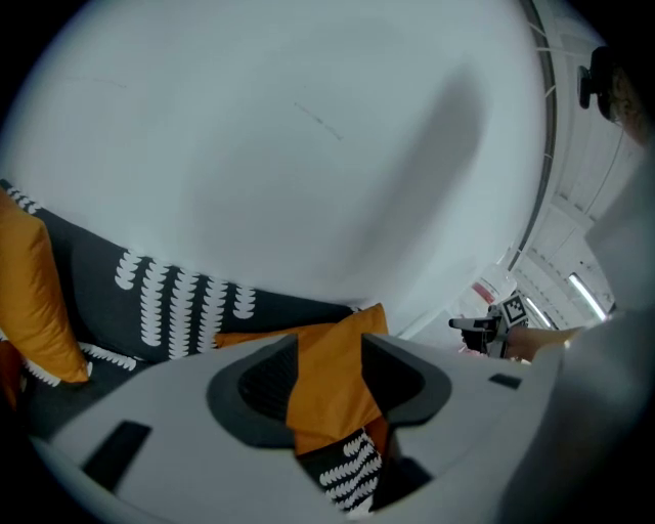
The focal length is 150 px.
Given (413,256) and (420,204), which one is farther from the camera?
(413,256)

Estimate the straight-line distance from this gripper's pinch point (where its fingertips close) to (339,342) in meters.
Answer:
0.304

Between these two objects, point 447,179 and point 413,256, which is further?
point 413,256

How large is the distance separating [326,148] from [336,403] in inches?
20.76

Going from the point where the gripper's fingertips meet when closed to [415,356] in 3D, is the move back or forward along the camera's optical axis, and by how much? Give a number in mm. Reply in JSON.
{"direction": "back", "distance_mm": 51}

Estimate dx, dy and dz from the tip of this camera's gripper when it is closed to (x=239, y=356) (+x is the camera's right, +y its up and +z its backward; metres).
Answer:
(-0.049, 0.009, 0.049)

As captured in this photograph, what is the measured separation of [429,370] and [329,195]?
28.6cm

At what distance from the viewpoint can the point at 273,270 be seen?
34.2 centimetres

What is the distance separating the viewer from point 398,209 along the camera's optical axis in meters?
0.349

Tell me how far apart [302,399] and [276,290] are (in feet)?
0.869

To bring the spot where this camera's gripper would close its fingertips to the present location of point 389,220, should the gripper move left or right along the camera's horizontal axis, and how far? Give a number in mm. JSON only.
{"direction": "right", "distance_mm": 148}

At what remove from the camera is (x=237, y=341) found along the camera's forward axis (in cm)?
29.4

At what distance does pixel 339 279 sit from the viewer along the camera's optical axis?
44.1 cm

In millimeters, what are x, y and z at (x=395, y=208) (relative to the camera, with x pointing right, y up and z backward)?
(166, 132, -345)

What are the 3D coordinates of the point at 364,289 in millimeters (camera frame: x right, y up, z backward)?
(131, -92, -521)

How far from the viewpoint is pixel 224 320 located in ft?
0.933

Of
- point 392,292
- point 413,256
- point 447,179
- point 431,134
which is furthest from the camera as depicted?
point 392,292

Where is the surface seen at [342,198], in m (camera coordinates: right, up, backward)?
(0.030, 0.126, -0.287)

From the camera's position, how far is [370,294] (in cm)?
55.7

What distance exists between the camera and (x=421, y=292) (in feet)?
2.398

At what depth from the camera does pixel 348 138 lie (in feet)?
0.715

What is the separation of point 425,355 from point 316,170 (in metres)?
0.277

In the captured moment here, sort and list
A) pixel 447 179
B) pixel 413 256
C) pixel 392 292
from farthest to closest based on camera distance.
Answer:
pixel 392 292 → pixel 413 256 → pixel 447 179

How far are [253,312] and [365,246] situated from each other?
12.46 inches

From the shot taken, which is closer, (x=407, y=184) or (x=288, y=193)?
(x=288, y=193)

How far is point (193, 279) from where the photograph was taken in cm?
25.5

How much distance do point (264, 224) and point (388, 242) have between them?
320 mm
